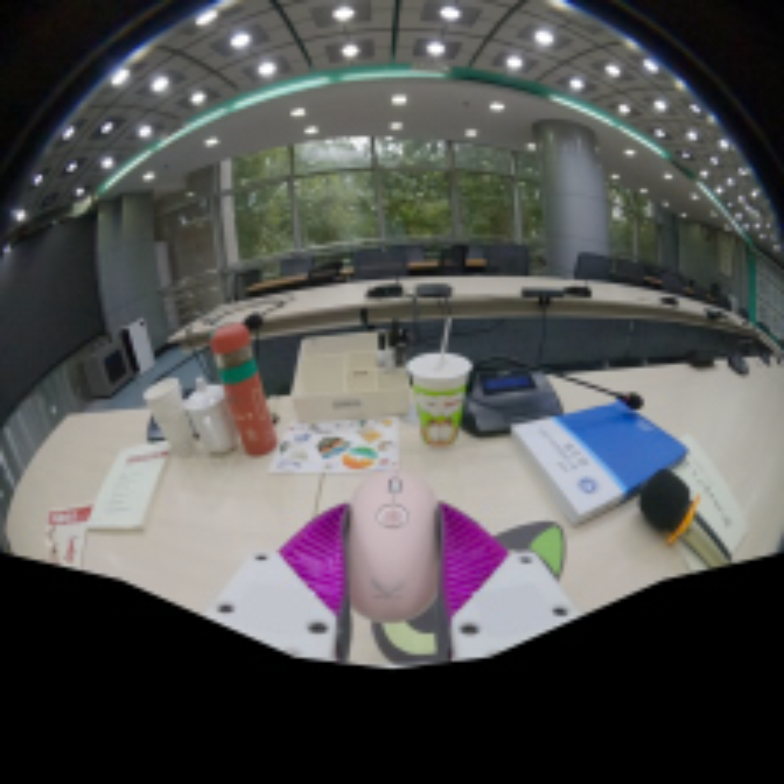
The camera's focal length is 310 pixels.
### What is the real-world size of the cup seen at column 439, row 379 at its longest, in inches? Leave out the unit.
5.5

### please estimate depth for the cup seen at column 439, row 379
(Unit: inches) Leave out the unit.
16.1

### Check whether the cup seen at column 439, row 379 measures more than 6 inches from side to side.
no

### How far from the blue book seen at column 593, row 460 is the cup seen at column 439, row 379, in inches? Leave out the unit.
10.3

